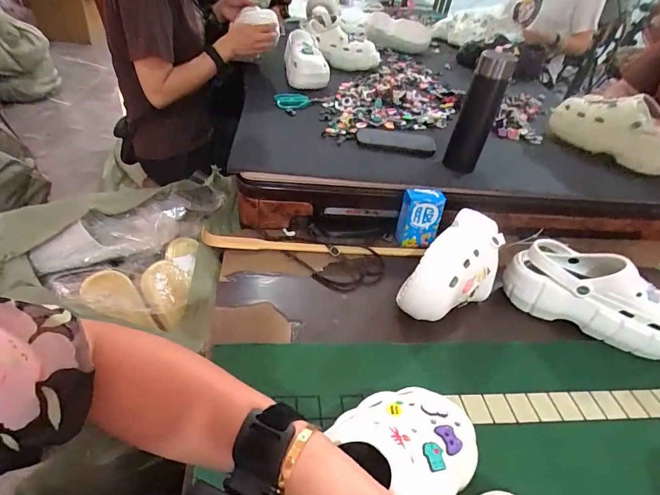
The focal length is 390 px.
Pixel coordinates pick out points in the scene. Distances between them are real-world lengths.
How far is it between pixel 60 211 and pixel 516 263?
78.1 cm

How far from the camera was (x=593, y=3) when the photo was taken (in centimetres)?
161.9

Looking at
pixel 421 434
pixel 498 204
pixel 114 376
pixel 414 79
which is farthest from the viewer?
pixel 414 79

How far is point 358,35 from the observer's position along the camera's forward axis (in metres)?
1.33

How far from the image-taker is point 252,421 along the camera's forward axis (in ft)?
0.86

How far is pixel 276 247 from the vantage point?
70.2cm

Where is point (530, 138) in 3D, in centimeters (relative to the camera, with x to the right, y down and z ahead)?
(47.8, -26.1, 95.7)

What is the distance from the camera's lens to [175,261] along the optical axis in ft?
2.10

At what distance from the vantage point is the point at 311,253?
712 millimetres

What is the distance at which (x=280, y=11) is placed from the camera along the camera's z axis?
1592mm

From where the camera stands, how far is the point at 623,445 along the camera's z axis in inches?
19.28

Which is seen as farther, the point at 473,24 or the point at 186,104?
the point at 473,24

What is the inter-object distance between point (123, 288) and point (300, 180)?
0.35m

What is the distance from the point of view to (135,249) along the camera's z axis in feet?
2.09

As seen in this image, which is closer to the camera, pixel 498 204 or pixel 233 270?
pixel 233 270

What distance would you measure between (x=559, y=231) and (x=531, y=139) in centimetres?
24.6

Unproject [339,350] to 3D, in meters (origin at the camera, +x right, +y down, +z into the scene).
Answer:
(0.012, 0.144, 0.546)

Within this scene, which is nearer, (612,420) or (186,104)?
(612,420)

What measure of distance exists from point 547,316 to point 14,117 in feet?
9.14

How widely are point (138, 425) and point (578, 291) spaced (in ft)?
1.98

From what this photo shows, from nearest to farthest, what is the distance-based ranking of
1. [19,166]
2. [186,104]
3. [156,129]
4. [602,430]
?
[602,430]
[186,104]
[156,129]
[19,166]

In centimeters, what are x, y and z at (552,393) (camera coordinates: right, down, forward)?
(29.8, 19.6, 54.0)

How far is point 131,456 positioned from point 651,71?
1639 millimetres
